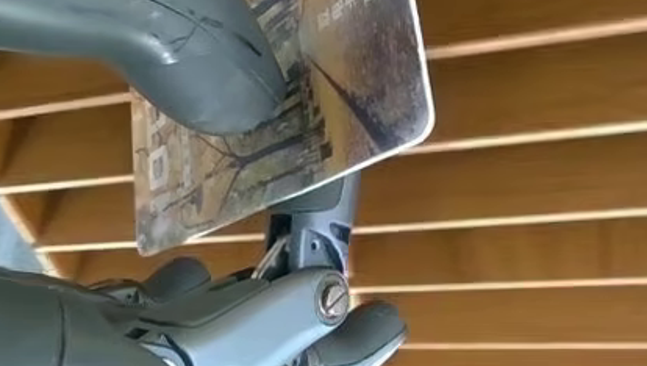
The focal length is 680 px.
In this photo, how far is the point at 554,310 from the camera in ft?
0.726

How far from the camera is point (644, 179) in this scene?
18.6cm

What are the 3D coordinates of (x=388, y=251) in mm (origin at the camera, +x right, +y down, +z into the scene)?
(20, 22, 221)

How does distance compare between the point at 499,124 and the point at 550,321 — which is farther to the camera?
the point at 550,321

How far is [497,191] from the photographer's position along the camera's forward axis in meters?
0.196

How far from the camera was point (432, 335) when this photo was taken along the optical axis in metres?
0.231

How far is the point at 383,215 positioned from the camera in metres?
0.204

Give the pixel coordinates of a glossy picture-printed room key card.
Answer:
(288, 44)

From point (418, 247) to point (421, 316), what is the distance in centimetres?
3.0

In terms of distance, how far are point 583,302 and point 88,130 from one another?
6.41 inches

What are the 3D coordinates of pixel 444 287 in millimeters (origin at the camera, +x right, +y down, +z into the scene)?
(36, 32, 213)

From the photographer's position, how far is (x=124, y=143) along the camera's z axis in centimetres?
19.4

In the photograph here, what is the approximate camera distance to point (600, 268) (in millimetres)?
201

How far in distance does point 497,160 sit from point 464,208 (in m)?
0.017

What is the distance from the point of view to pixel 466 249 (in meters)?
0.213
